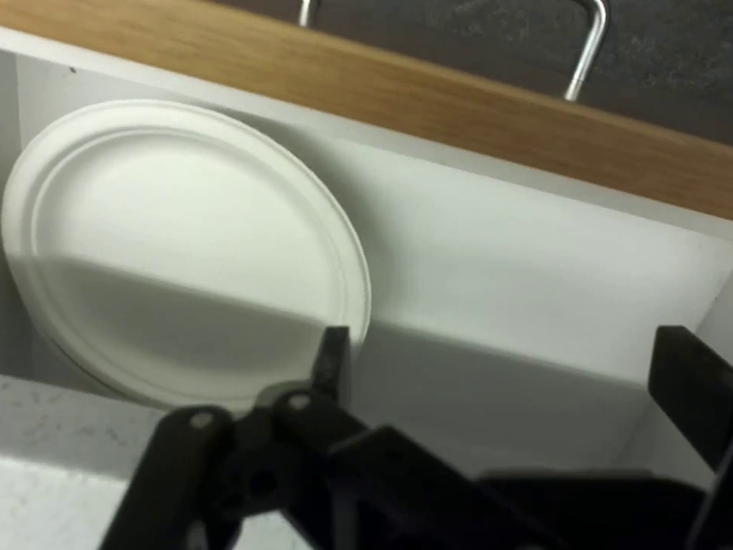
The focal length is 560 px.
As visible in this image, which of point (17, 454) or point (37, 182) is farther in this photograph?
point (37, 182)

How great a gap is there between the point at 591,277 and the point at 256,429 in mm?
229

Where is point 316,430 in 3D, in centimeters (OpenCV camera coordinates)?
(-0.9, 2.9, 10.6)

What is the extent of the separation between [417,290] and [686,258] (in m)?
0.140

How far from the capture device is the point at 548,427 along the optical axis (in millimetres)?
339

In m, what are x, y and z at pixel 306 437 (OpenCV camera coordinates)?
(-0.011, 0.030, 0.105)

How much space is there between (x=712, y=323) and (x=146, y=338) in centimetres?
31.0

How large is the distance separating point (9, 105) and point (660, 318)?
34.4 centimetres

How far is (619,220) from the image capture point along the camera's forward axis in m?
0.277

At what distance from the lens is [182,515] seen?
3.39 inches

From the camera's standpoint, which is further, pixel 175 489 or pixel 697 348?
pixel 697 348

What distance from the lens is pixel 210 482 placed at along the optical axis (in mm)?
97

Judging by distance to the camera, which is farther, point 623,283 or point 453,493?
point 623,283

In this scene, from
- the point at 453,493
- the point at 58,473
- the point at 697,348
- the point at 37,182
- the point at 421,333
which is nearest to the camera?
the point at 453,493

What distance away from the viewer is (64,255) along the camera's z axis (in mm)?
305

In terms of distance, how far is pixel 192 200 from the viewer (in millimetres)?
289

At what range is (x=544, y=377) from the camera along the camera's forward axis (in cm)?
32.3

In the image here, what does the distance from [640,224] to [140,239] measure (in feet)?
0.848

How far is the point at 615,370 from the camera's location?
316 mm

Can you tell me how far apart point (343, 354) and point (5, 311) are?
0.248 meters

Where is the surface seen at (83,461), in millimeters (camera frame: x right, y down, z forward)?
(-80, 52, 161)

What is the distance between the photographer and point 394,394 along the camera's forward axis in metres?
0.337

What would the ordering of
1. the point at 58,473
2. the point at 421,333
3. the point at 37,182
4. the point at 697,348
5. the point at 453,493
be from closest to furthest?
1. the point at 453,493
2. the point at 697,348
3. the point at 58,473
4. the point at 37,182
5. the point at 421,333
